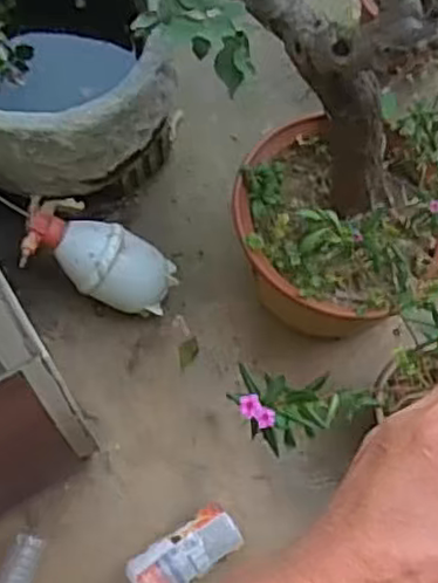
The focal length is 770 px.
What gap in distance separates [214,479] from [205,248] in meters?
0.430

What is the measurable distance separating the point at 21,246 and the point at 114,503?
1.507 ft

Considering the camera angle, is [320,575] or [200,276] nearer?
[320,575]

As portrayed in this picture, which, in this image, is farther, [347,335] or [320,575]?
[347,335]

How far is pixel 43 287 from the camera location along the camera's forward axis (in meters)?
1.409

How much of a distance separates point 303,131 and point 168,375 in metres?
0.475

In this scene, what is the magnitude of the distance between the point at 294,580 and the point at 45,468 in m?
0.997

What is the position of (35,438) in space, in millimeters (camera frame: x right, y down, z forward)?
(-267, 214, 1109)

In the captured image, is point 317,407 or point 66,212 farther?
point 66,212

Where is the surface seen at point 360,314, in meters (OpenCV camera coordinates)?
(0.207, 0.034, 1.153)

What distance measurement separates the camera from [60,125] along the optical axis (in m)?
1.145

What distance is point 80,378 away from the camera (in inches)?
53.72

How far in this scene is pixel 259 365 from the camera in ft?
4.538

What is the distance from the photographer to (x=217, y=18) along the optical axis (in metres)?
0.928

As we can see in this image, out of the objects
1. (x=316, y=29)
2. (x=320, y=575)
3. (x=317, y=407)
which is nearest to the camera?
(x=320, y=575)

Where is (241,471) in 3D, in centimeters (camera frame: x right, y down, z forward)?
(3.9, 30.9, 132.0)

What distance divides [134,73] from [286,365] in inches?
22.05

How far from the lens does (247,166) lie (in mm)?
1240

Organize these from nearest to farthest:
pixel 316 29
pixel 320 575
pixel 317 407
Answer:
pixel 320 575 < pixel 317 407 < pixel 316 29

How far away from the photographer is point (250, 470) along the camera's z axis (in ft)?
4.333

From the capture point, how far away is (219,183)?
1521 mm

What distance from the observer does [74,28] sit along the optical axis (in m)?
1.434

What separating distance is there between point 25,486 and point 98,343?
29.6 centimetres
